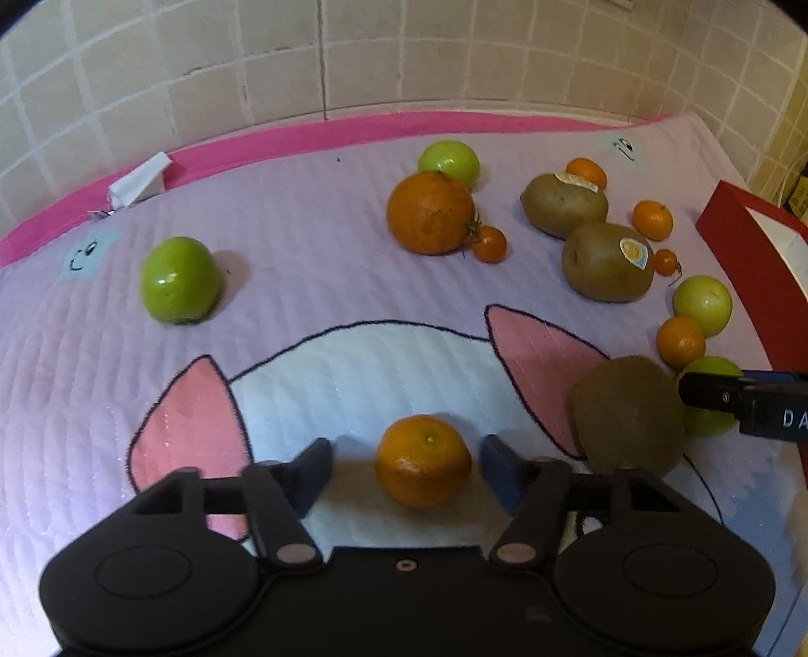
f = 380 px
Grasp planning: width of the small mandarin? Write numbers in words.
Thirty-nine millimetres.

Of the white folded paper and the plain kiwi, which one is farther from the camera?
The white folded paper.

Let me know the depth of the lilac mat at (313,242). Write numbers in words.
Two hundred thirty-seven millimetres.

